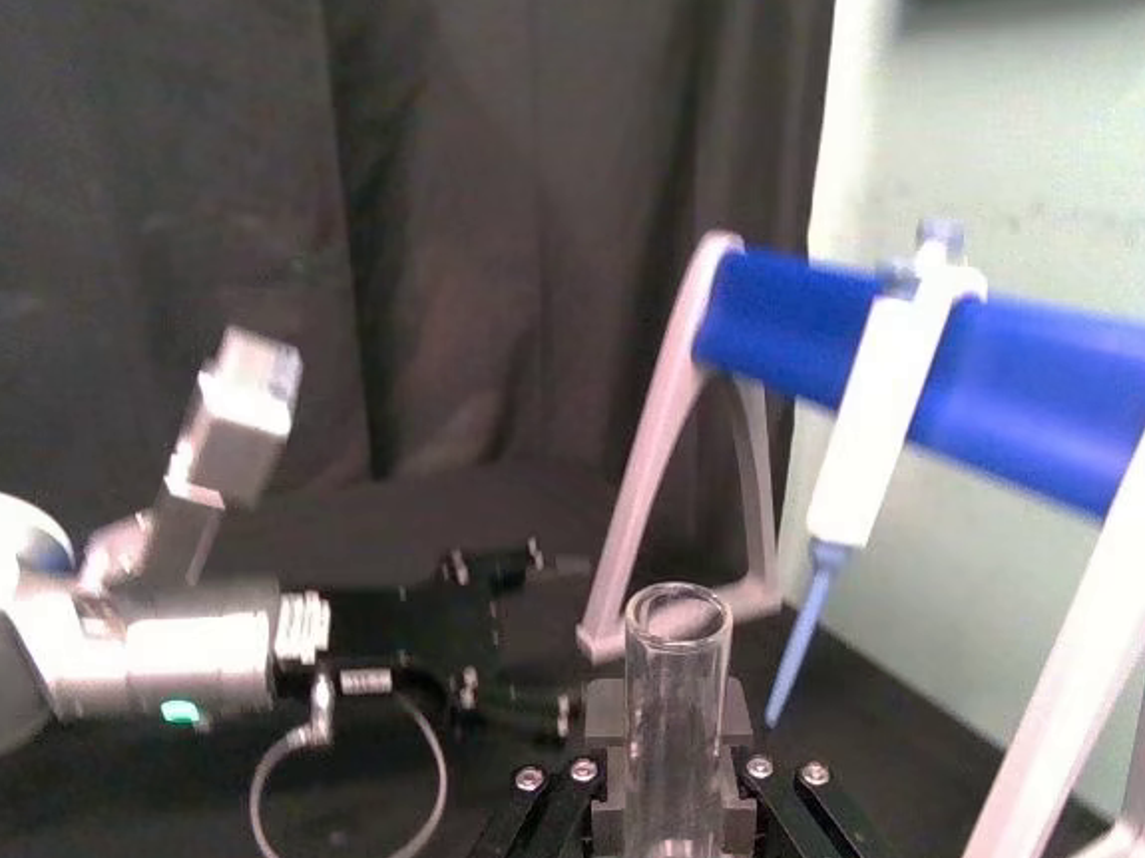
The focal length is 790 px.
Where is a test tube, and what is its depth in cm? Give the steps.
Pixel: (676, 723)
Edge pixels: (627, 723), (722, 724)
Apparent size = sqrt((722 - 627)**2 + (724 - 723)**2) = 95 px
True size ~ 1.6 cm
Depth = focal length * true size / apparent size = 790 * 1.6 / 95 = 13.3 cm
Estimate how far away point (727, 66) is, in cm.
76.5
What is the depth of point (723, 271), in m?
0.464
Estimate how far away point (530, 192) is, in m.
0.752
